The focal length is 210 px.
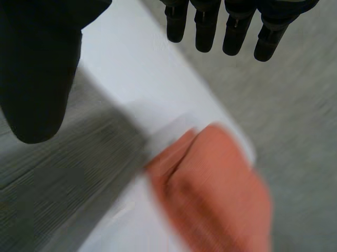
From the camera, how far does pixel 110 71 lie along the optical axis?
321 mm

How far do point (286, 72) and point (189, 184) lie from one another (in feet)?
1.47

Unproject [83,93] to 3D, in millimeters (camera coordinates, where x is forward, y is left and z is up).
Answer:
(260, 104, 38)

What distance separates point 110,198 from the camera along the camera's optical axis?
0.21 metres

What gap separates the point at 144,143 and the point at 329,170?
0.55 m

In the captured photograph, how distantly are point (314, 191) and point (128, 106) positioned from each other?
607 mm

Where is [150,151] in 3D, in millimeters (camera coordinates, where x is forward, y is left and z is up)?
(290, 24, -38)

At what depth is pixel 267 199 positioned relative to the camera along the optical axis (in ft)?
1.13

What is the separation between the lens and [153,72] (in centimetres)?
41.8

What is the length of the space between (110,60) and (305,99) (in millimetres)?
483

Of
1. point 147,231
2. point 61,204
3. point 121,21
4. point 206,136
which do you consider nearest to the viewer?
point 61,204

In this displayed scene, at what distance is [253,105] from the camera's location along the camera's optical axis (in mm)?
582

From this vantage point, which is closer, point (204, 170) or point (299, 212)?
point (204, 170)

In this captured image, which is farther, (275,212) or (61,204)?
(275,212)

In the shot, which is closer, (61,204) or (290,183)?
(61,204)

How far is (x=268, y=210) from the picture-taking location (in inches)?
12.94

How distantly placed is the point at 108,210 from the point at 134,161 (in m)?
0.07

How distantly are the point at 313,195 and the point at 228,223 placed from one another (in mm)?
536

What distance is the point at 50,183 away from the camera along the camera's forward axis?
181mm

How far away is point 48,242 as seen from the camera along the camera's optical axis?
15.8 cm

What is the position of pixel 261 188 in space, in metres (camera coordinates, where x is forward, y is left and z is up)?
(0.347, -0.159, -0.109)

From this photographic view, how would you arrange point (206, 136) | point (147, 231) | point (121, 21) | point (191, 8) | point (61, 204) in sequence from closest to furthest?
point (61, 204), point (147, 231), point (206, 136), point (121, 21), point (191, 8)

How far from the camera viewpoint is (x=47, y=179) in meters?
0.18
